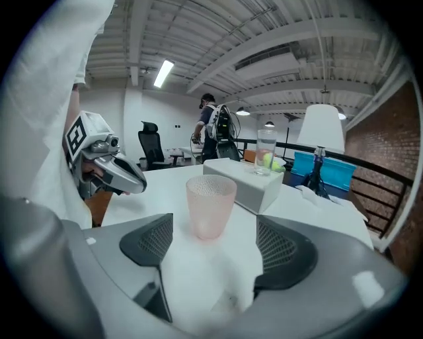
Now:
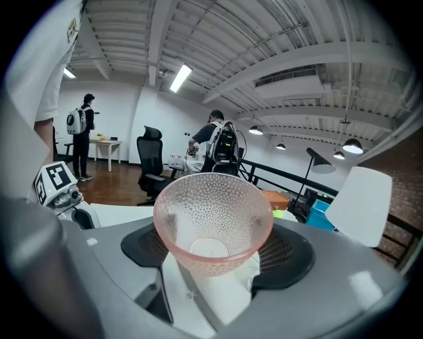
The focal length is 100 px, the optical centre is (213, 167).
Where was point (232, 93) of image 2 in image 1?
[214, 79]
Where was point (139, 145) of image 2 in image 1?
[141, 139]
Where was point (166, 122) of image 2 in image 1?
[156, 117]
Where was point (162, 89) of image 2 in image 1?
[145, 87]
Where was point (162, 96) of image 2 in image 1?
[147, 93]
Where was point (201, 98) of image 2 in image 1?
[185, 89]
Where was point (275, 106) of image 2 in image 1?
[257, 85]
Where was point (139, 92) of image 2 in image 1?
[123, 94]
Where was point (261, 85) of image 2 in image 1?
[241, 67]
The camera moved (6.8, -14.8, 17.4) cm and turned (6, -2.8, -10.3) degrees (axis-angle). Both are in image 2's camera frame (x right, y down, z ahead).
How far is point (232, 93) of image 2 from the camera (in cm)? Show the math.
Same point in image 1: (214, 79)
Lens distortion: too large to triangulate
Estimated depth: about 284.3 cm
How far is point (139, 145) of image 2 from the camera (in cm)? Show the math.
Same point in image 1: (141, 139)
Lens distortion: too large to triangulate
Estimated depth: about 100.7 cm
